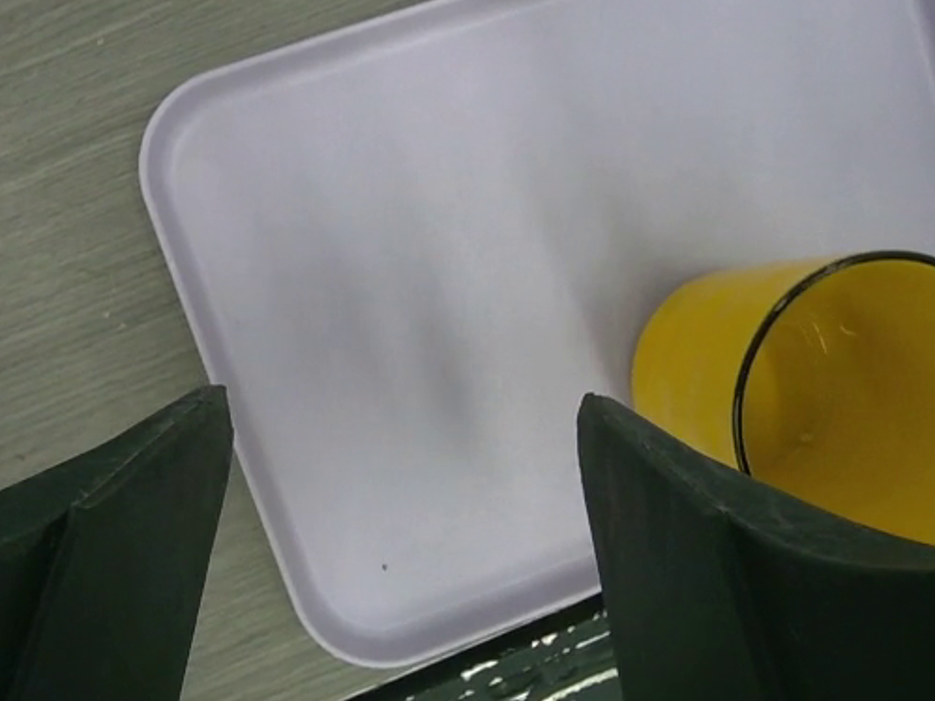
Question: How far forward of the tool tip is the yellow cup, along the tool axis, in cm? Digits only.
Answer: 7.2

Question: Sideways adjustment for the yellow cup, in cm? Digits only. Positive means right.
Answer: 15.8

